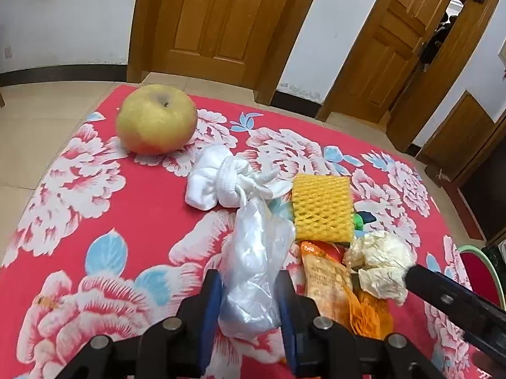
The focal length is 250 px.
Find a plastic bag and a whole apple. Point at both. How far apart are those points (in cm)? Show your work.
Plastic bag: pixel (257, 252), depth: about 11.4 cm
Whole apple: pixel (156, 119), depth: about 18.1 cm
Offset in the image plane: about 12.4 cm
Depth offset = 18.1 - 11.4 = 6.7 cm
Straight-line distance = sqrt(offset in the image plane^2 + depth offset^2) = sqrt(12.4^2 + 6.7^2) = 14.1 cm
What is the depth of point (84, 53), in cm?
107.0
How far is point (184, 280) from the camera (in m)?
0.160
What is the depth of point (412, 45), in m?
1.378
